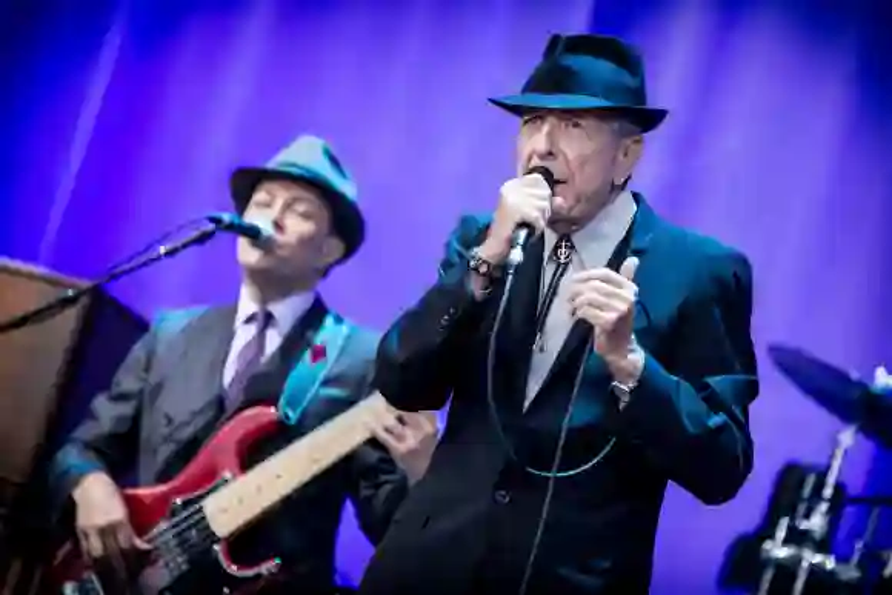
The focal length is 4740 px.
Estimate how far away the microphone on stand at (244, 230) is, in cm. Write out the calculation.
Opposite edges: (207, 215), (273, 239)
Physical size ≈ 10.9 cm
Size in the image = sqrt((273 - 207)^2 + (239 - 215)^2) = 70 px
Depth = focal length * physical size / size in the image = 4740 * 10.9 / 70 = 738.1 cm
